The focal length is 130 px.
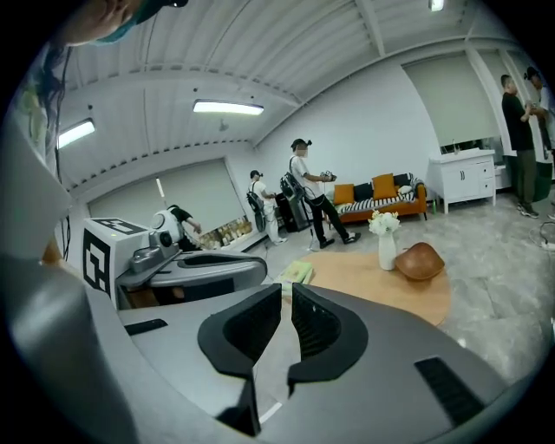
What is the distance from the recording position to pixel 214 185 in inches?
117.30

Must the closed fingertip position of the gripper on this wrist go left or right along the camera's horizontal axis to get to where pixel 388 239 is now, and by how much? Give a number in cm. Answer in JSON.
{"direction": "right", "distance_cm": 50.9}

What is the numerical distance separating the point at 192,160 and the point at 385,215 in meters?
3.535

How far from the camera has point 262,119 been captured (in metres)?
2.616

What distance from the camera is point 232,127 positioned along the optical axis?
251.6cm

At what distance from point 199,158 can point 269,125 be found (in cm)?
190.7

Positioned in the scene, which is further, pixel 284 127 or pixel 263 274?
pixel 284 127

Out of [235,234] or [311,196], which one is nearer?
[311,196]

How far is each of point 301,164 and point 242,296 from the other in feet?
5.524

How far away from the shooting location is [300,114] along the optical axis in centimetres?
241.8

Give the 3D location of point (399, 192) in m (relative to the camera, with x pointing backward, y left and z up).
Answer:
(-1.579, -1.764, 0.444)

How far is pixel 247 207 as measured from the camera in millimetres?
3420

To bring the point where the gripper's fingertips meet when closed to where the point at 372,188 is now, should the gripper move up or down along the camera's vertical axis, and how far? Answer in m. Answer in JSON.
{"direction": "up", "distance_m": 0.645}

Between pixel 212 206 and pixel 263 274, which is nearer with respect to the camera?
pixel 263 274

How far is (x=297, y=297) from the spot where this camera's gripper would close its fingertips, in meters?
0.024

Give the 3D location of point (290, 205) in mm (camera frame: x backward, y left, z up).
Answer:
(-3002, -156, 374)

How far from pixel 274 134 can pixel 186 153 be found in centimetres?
219.9

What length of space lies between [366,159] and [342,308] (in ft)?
8.932

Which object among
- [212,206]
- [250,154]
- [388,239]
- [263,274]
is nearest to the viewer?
[263,274]

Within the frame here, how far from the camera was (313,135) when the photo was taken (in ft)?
8.078

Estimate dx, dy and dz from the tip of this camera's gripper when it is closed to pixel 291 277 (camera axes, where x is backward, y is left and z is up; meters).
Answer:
(-0.651, -0.058, -0.287)

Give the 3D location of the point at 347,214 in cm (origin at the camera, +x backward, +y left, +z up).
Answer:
(-205.5, -106.7, 11.0)

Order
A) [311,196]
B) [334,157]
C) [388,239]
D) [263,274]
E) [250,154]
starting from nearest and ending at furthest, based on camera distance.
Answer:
[263,274]
[388,239]
[311,196]
[334,157]
[250,154]

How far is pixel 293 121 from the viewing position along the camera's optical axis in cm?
258.8

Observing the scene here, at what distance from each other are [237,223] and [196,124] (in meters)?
2.397

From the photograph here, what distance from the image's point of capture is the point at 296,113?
8.051 ft

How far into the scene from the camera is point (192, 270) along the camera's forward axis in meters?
0.093
